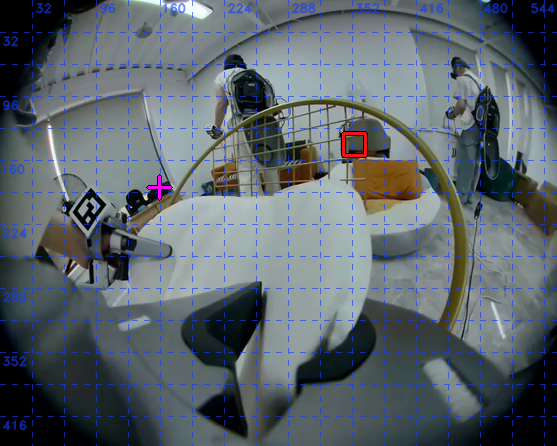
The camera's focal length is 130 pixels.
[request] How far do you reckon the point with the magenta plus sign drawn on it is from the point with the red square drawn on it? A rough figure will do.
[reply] Roughly 10 ft.
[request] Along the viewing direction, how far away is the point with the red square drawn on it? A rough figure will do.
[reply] Roughly 3 ft.
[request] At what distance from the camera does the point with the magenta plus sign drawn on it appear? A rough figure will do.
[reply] Roughly 6 ft.
